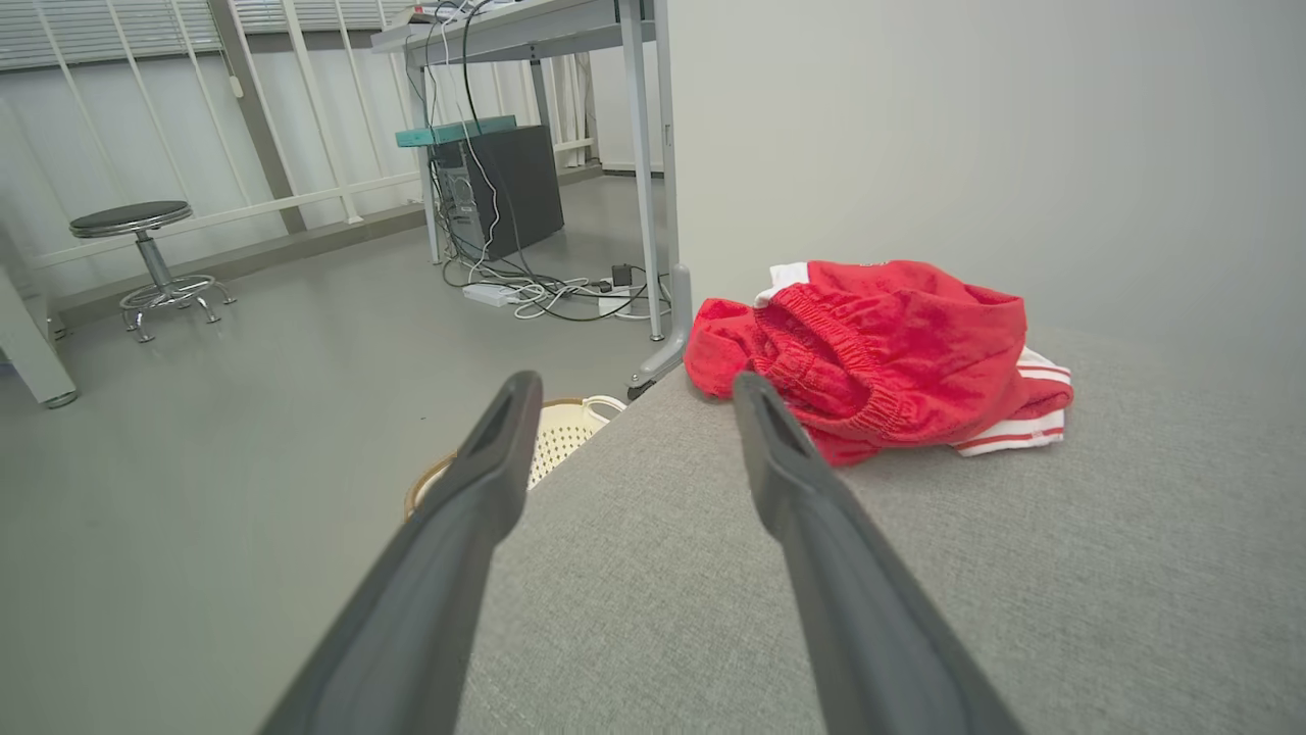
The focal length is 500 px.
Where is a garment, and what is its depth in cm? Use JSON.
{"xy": [882, 343], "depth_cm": 28.8}
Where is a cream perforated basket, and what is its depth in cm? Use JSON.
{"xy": [568, 417], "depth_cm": 80.1}
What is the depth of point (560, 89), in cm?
292.7
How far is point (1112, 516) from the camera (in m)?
0.23
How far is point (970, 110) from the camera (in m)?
0.63
